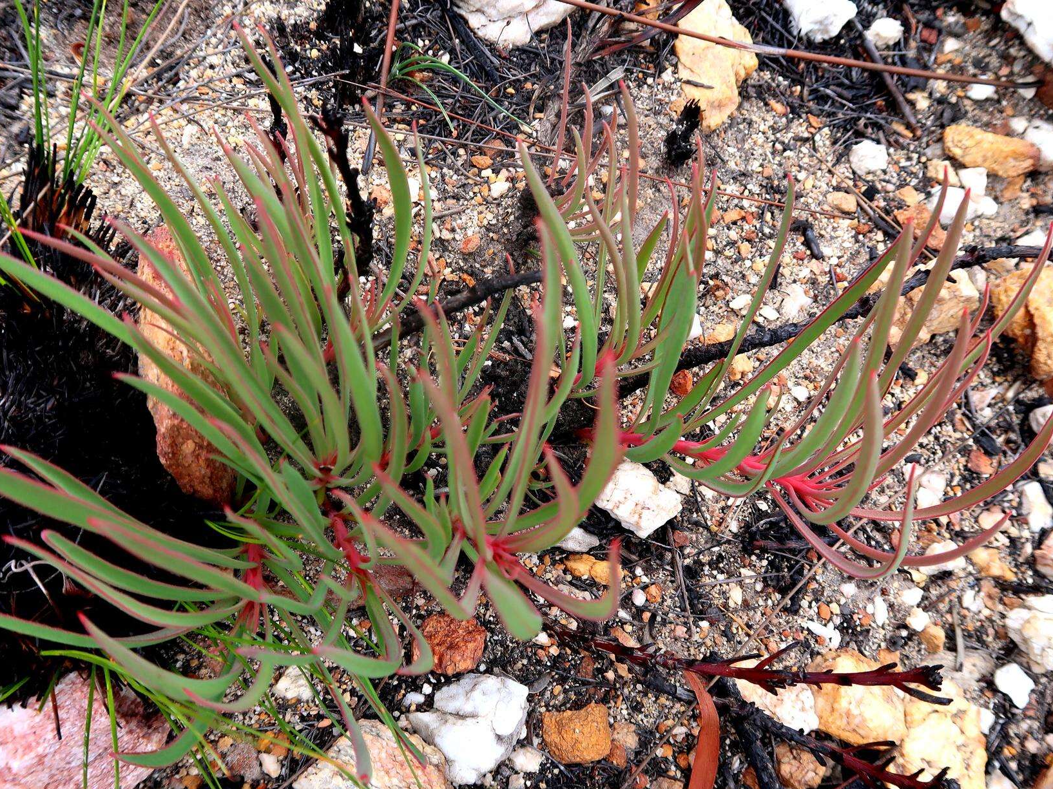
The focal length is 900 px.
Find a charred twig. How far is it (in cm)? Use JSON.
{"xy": [775, 674], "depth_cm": 31.2}
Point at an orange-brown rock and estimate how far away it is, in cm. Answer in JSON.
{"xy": [168, 423], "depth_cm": 28.9}
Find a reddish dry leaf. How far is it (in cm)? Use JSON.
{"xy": [700, 764], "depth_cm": 32.7}
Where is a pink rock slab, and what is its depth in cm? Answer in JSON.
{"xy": [36, 766], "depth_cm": 29.2}
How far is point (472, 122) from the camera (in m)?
0.422
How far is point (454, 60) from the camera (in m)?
0.433
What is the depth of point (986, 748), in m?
0.358
